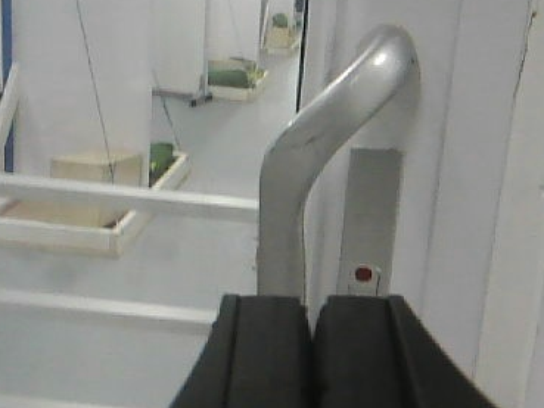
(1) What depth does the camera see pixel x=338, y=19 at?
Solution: roughly 35.5 centimeters
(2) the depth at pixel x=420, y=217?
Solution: roughly 37.9 centimeters
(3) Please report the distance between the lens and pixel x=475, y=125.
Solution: roughly 36.2 centimeters
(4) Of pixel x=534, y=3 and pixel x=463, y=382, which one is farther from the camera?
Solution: pixel x=534, y=3
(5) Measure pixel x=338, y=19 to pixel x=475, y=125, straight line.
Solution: roughly 8.7 centimeters
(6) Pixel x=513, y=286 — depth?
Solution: roughly 39.7 centimeters
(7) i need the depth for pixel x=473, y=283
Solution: roughly 39.4 centimeters
